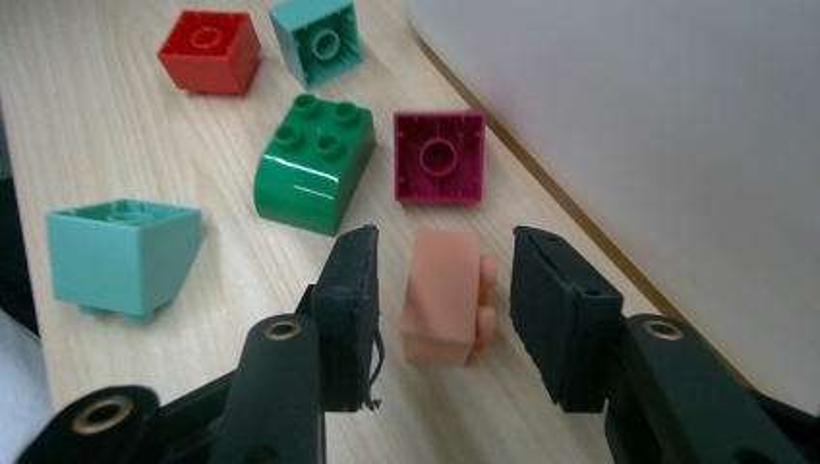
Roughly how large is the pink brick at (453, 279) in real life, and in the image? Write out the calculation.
Physical span ~ 3.8 cm
Endpoints: (444, 363), (458, 233)
Span in the image = sqrt((458 - 444)**2 + (363 - 233)**2) = 131 px
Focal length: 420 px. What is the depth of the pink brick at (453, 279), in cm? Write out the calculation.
Distance from the camera = focal length * physical span / span in the image = 420 * 3.8 / 131 = 12.2 cm
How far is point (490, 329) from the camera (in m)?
0.11
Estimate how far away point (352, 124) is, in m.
0.16
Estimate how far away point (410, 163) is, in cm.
15.6
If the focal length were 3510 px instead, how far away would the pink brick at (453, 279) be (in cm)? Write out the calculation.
Distance from the camera = focal length * physical span / span in the image = 3510 * 3.8 / 131 = 101.8 cm
